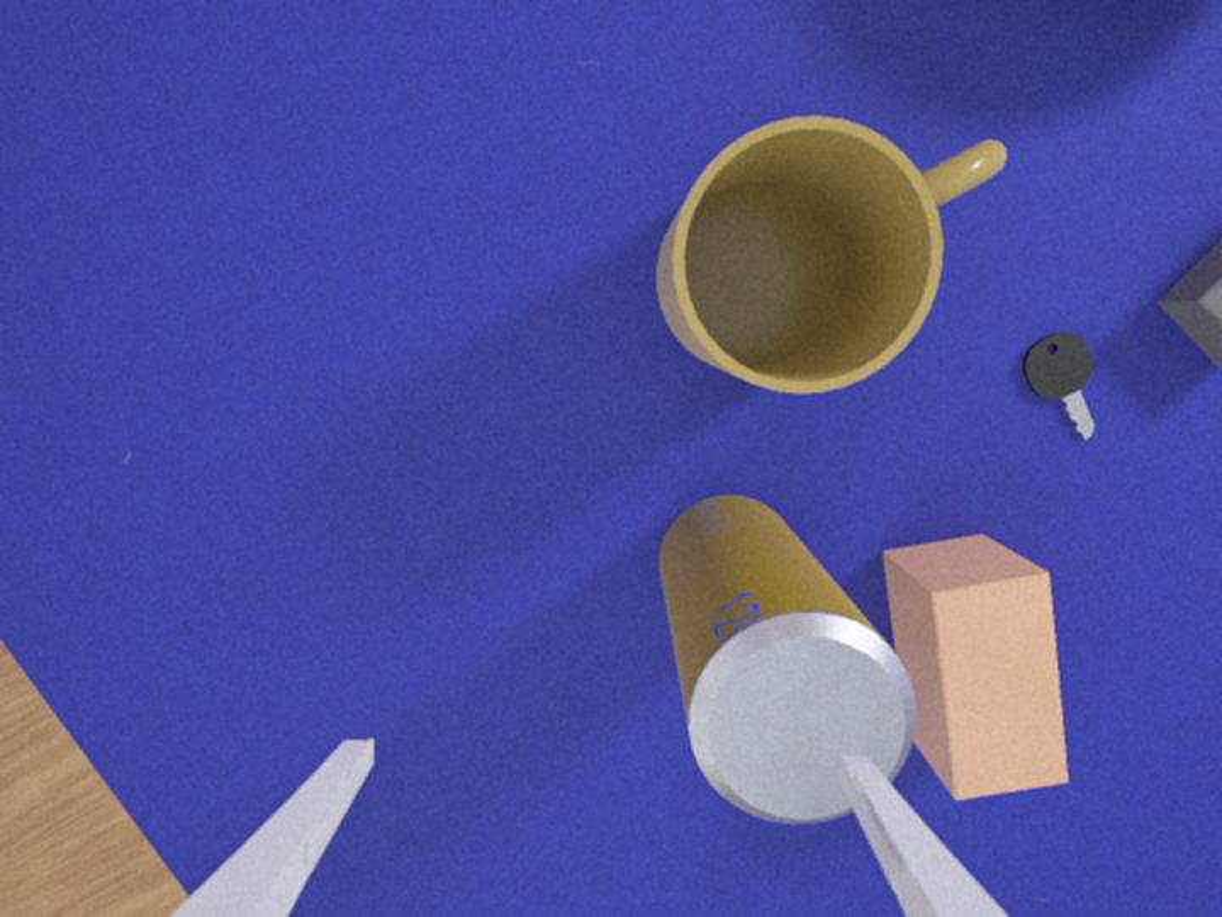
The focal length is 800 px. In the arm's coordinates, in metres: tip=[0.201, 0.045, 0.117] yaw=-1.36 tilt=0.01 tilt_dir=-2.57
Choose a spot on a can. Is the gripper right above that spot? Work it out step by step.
Can: pixel (776, 664)
Where the gripper would land: (610, 506)
Offset right in the picture ≈ 0.038 m
Offset up in the picture ≈ -0.004 m
Picture right, in the arm's axes = (cos(yaw), sin(yaw)) = (cos(-1.36), sin(-1.36)) = (0.209, -0.978)
Picture up, in the arm's axes = (-sin(yaw), cos(yaw)) = (0.978, 0.209)
Move = offset right × picture right + offset up × picture up = 0.038 × (0.209, -0.978) + (-0.004) × (0.978, 0.209) = (0.004, -0.038) m
Goal = tip + move = (0.201, 0.045) + (0.004, -0.038) = (0.205, 0.007) m
Length of the move = √(0.004² + (-0.038)²) = 0.038 m
Lined up (within 0.02 m)? 0.038 ≥ 0.02, so no
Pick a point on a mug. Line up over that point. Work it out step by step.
Mug: pixel (810, 252)
Where the gripper would land: (610, 506)
Offset right in the picture ≈ 0.070 m
Offset up in the picture ≈ 0.098 m
Picture right, in the arm's axes = (cos(yaw), sin(yaw)) = (cos(-1.36), sin(-1.36)) = (0.209, -0.978)
Picture up, in the arm's axes = (-sin(yaw), cos(yaw)) = (0.978, 0.209)
Move = offset right × picture right + offset up × picture up = 0.070 × (0.209, -0.978) + 0.098 × (0.978, 0.209) = (0.110, -0.048) m
Goal = tip + move = (0.201, 0.045) + (0.110, -0.048) = (0.311, -0.003) m
Length of the move = √(0.110² + (-0.048)²) = 0.120 m
Already lined up (within 0.02 m)? 0.120 ≥ 0.02, so no
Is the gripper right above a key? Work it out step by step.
Key: pixel (1061, 374)
Where the gripper would land: (610, 506)
Offset right in the picture ≈ 0.167 m
Offset up in the picture ≈ 0.056 m
Picture right, in the arm's axes = (cos(yaw), sin(yaw)) = (cos(-1.36), sin(-1.36)) = (0.209, -0.978)
Picture up, in the arm's axes = (-sin(yaw), cos(yaw)) = (0.978, 0.209)
Move = offset right × picture right + offset up × picture up = 0.167 × (0.209, -0.978) + 0.056 × (0.978, 0.209) = (0.090, -0.152) m
Goal = tip + move = (0.201, 0.045) + (0.090, -0.152) = (0.291, -0.107) m
Length of the move = √(0.090² + (-0.152)²) = 0.177 m
Lined up (within 0.02 m)? 0.177 ≥ 0.02, so no
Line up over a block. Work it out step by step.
Block: pixel (980, 664)
Where the gripper would land: (610, 506)
Offset right in the picture ≈ 0.126 m
Offset up in the picture ≈ -0.039 m
Picture right, in the arm's axes = (cos(yaw), sin(yaw)) = (cos(-1.36), sin(-1.36)) = (0.209, -0.978)
Picture up, in the arm's axes = (-sin(yaw), cos(yaw)) = (0.978, 0.209)
Move = offset right × picture right + offset up × picture up = 0.126 × (0.209, -0.978) + (-0.039) × (0.978, 0.209) = (-0.012, -0.131) m
Goal = tip + move = (0.201, 0.045) + (-0.012, -0.131) = (0.189, -0.086) m
Length of the move = √((-0.012)² + (-0.131)²) = 0.132 m
Already lined up (within 0.02 m)? 0.132 ≥ 0.02, so no
